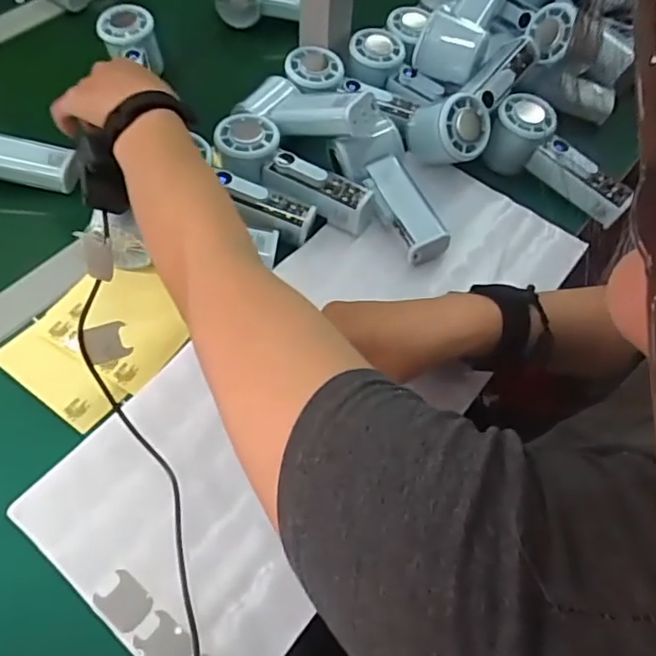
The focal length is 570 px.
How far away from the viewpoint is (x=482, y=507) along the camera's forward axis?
0.570 feet

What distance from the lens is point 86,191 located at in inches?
16.90

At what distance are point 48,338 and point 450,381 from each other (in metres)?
0.314

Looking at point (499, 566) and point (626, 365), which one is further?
point (626, 365)

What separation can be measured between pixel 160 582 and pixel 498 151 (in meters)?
0.479

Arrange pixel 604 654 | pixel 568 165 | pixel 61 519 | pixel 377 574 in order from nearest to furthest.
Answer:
pixel 604 654
pixel 377 574
pixel 61 519
pixel 568 165

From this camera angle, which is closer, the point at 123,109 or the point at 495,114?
the point at 123,109

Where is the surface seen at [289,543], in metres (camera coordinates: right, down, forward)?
(-0.014, 0.079, 0.211)

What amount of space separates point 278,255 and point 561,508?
1.216ft

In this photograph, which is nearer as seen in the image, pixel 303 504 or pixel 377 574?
pixel 377 574

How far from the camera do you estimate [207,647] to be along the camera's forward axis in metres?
0.347

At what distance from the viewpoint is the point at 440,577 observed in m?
0.163

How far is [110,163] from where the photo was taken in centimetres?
42.6

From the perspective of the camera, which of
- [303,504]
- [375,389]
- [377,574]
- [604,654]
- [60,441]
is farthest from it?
[60,441]

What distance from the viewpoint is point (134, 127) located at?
1.347 feet

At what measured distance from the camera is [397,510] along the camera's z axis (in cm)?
18.0

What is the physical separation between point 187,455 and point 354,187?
263 millimetres

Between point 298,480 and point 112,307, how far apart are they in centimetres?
32.6

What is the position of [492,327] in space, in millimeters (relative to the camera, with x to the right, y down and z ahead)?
(105, 0, 365)

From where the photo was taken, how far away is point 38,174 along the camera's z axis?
0.530m

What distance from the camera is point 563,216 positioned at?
0.556 metres

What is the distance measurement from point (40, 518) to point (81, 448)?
0.164 feet

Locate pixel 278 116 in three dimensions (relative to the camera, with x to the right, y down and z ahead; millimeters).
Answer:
(-46, -197, 533)
